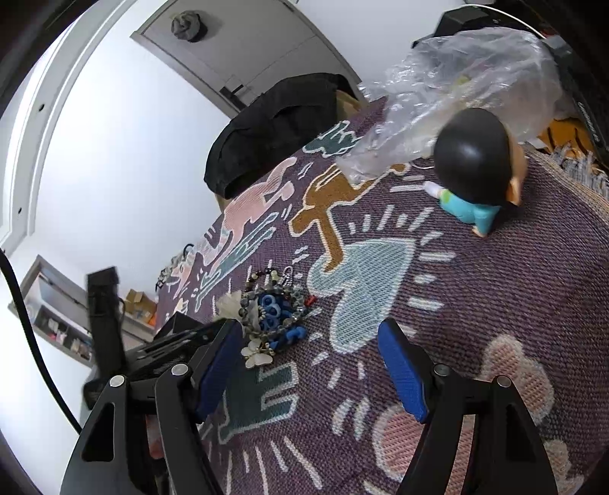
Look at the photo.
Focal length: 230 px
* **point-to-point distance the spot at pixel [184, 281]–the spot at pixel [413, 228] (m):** 0.551
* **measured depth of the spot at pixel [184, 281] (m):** 0.545
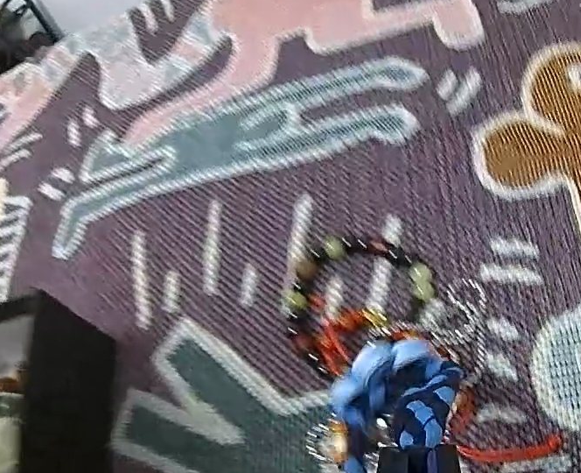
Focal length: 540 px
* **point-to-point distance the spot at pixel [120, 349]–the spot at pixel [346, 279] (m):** 0.118
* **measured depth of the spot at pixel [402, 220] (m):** 0.239
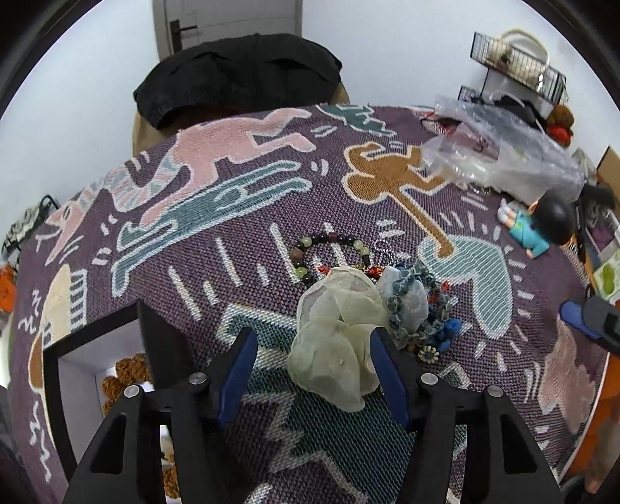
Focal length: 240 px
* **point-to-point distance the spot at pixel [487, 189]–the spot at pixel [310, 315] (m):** 0.310
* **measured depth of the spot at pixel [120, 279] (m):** 0.169
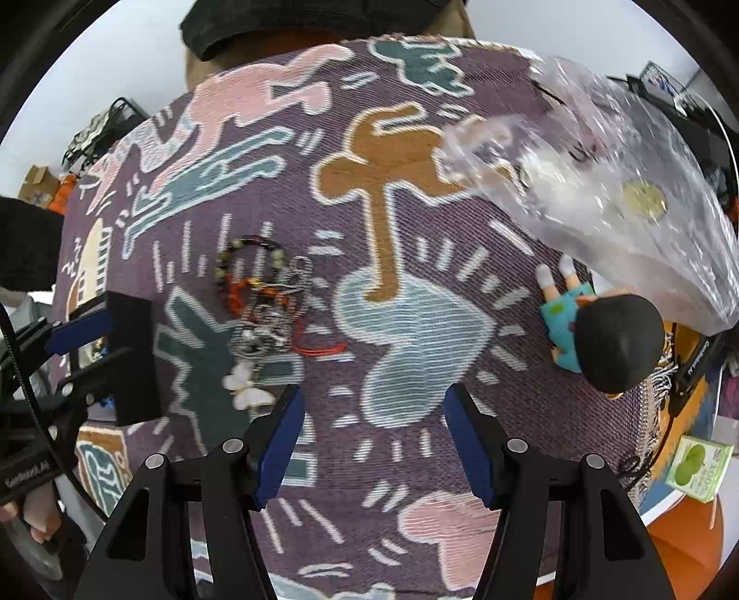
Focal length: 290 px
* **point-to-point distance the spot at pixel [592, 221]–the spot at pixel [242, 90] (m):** 0.370
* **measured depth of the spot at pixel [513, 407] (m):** 0.180
